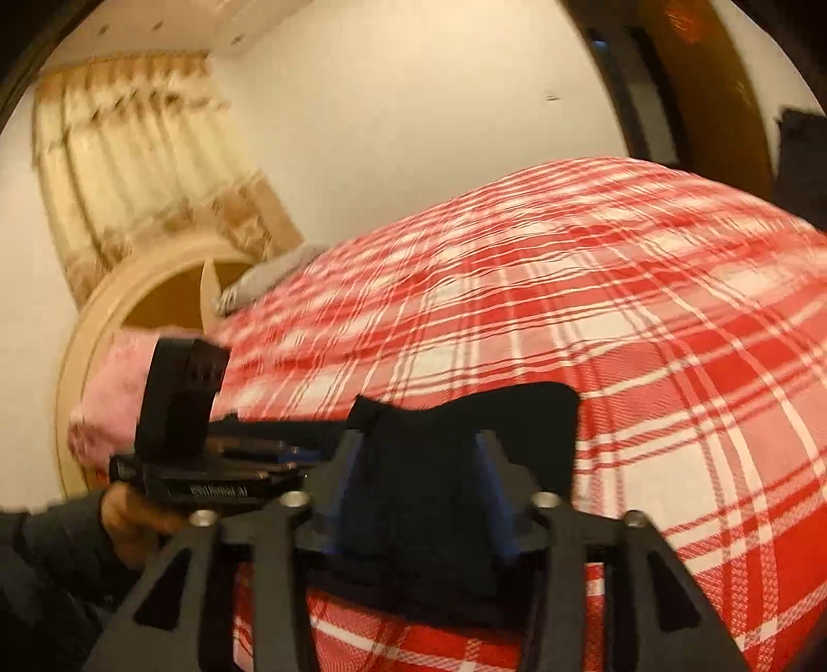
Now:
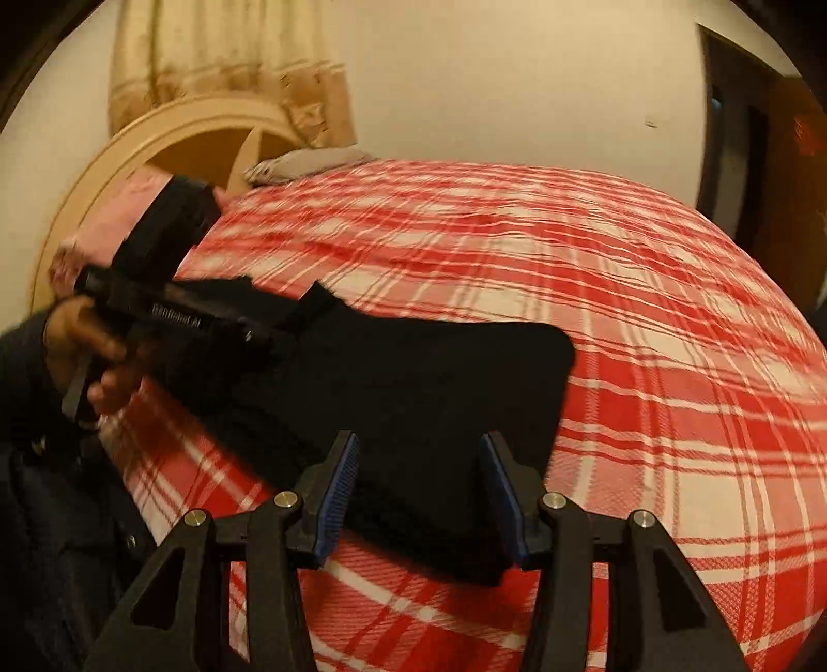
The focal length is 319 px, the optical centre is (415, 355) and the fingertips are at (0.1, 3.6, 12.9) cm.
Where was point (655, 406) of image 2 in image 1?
[591, 403]
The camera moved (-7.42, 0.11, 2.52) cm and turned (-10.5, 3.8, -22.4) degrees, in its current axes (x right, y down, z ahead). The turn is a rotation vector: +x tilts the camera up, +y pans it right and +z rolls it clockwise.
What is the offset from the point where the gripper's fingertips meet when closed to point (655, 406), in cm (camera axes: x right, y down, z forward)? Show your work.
Same point in image 1: (591, 403)
Lens distortion: too large to triangulate
Depth by eye ≈ 16.5 cm
Right of the camera ≈ 15.9 cm
Down from the camera ≈ 3.4 cm
Offset = (right, down, depth) - fingertips = (15.9, 3.4, 16.5) - (0.1, 3.6, 12.9) = (15.8, -0.2, 3.6) cm
Between the fingers? no
